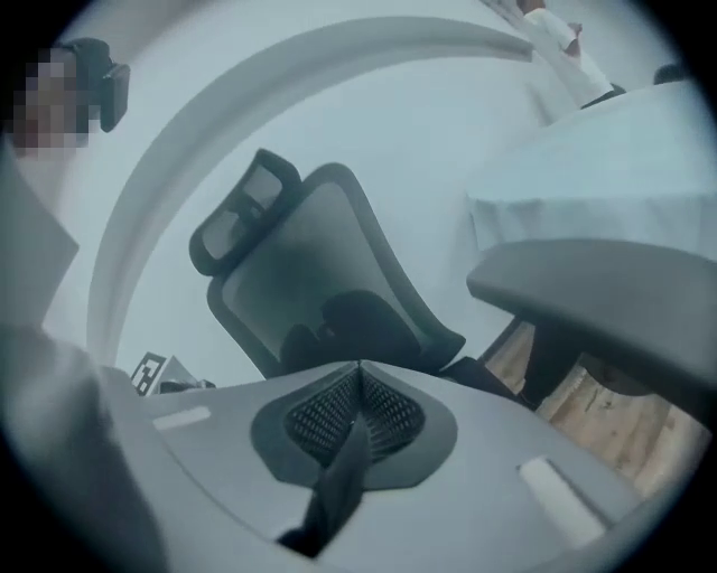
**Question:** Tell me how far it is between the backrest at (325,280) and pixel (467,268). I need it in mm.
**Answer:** 526 mm

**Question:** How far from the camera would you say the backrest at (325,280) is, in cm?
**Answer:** 39.0 cm

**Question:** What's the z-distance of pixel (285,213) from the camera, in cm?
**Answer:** 38.9 cm

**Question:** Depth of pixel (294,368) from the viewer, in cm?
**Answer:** 39.2 cm

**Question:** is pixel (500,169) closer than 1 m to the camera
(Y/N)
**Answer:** Y

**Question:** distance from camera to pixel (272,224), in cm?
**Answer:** 39.4 cm

